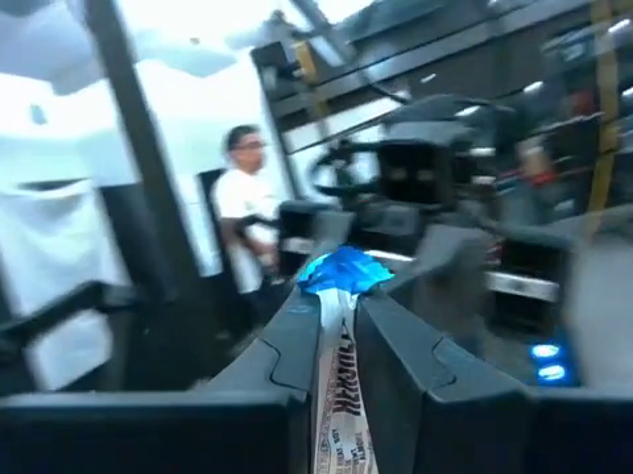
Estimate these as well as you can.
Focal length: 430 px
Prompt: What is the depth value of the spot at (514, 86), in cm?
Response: 416.3 cm

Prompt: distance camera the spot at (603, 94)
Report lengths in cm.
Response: 396.8 cm

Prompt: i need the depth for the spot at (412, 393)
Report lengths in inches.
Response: 2.7 in

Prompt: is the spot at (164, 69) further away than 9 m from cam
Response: nope

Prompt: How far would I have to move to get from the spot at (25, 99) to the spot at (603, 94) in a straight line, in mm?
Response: 4962 mm

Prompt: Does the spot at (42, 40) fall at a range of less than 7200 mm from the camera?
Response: yep

